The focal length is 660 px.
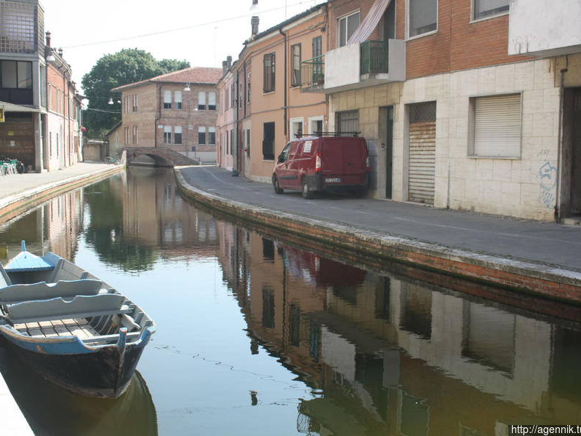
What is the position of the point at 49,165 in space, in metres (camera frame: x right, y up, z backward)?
(-15.07, 3.28, -41.69)

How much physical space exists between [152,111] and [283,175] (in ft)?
151

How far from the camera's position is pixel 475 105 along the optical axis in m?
15.7

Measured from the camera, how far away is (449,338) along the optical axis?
7.21 meters

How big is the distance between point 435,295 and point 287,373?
3.63m

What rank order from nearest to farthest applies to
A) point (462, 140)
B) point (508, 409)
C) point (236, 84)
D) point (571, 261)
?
point (508, 409) < point (571, 261) < point (462, 140) < point (236, 84)

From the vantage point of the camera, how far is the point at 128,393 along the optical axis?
222 inches

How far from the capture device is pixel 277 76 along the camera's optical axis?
2870 cm

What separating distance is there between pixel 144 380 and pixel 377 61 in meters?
14.1

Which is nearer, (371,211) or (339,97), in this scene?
(371,211)

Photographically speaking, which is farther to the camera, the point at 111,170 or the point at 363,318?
the point at 111,170

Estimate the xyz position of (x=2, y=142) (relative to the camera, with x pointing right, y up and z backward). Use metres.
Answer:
(-16.24, 4.27, -37.58)

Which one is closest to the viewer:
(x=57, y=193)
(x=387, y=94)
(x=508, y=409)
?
(x=508, y=409)

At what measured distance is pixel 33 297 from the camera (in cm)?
684

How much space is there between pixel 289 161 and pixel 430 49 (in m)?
6.47

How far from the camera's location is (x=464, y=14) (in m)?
15.6

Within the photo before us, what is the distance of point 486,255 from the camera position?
370 inches

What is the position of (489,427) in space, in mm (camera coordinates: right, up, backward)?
(1470, -1545, -4862)

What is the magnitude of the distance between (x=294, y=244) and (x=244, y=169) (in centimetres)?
2248

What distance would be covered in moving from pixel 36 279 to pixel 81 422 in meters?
3.63

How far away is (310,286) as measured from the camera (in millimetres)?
9848

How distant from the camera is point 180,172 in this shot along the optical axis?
42.1 meters

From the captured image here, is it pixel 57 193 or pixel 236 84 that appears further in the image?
pixel 236 84
